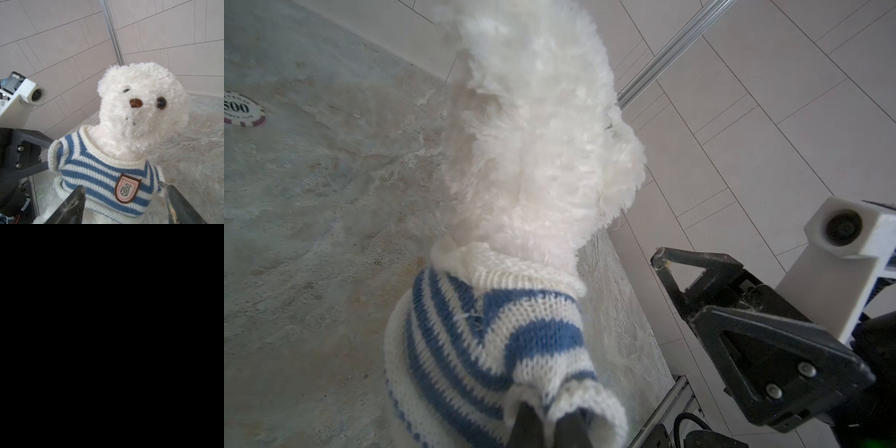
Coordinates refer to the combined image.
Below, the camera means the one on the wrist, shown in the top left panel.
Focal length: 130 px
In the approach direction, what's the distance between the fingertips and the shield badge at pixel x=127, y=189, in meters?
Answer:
0.042 m
